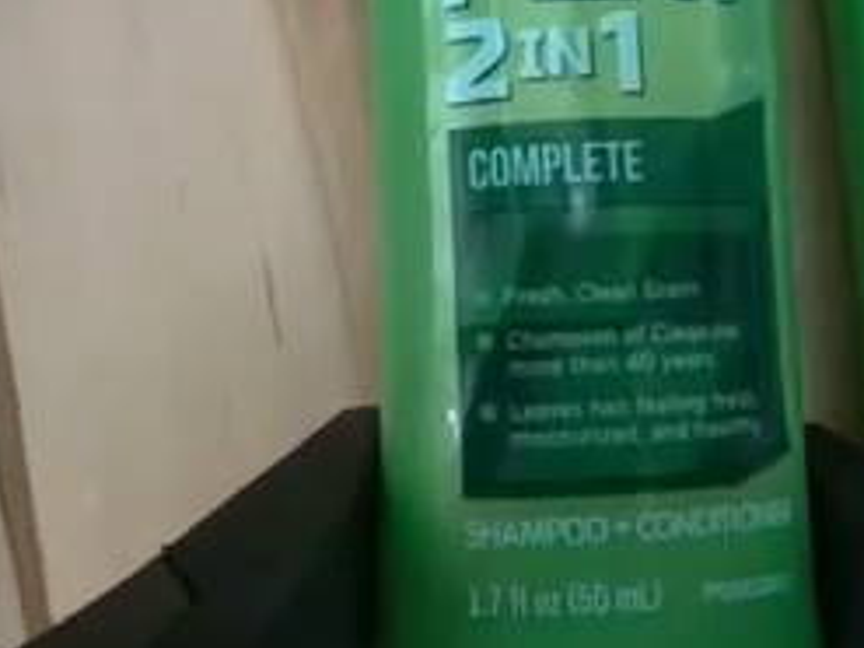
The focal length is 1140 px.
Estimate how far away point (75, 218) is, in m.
0.115
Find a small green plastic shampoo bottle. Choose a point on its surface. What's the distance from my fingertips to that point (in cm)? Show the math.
Where the fingertips would meet: pixel (583, 464), depth ≈ 11.0 cm
Small green plastic shampoo bottle: pixel (596, 551), depth ≈ 8.4 cm
Ahead = object depth - fingertip depth = 8.4 - 11.0 = -2.6 cm
Right of the fingertips ≈ -0.1 cm
Down from the fingertips ≈ 0.2 cm
Straight-line distance = √(ahead² + right² + down²) = √((-2.6)² + (-0.1)² + 0.2²) = 2.6 cm
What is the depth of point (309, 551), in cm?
7.6
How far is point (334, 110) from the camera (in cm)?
11.7
